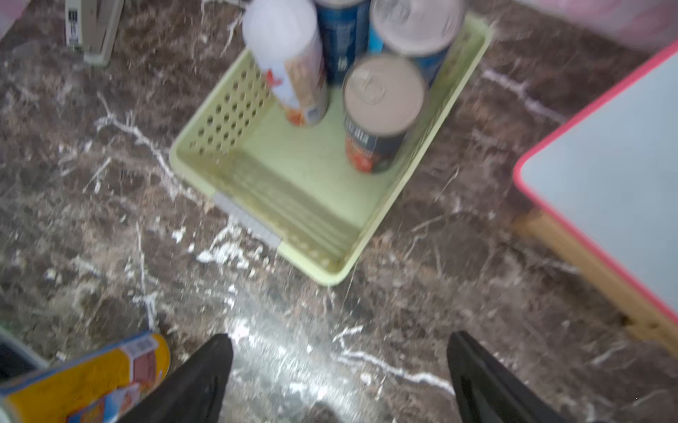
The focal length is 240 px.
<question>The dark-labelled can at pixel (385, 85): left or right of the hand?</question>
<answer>Right, no doubt.</answer>
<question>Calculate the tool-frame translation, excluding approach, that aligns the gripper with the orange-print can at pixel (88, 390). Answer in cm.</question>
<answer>To center the orange-print can at pixel (88, 390) on the tool axis, the gripper moves 21.2cm left and 12.9cm down.</answer>
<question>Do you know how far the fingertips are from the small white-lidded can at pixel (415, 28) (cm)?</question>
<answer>25.2cm in a straight line.</answer>
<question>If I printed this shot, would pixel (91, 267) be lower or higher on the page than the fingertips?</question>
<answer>In the shot, pixel (91, 267) appears higher than the fingertips.</answer>
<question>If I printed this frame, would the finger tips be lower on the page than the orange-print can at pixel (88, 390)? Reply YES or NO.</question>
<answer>NO.</answer>
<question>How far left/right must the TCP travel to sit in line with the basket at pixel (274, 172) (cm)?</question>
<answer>8.5cm left, approximately.</answer>
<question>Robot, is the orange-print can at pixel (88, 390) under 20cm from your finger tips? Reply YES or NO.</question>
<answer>NO.</answer>
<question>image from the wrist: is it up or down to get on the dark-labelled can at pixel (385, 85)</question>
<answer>Shift up, then it points at the dark-labelled can at pixel (385, 85).</answer>
